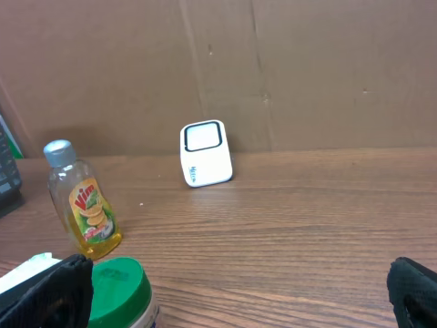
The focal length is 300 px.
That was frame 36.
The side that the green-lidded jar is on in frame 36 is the left.
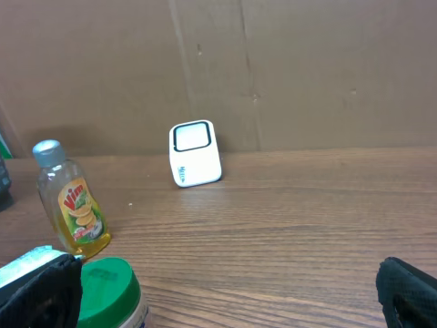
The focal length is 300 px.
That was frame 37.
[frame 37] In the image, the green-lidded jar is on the left.
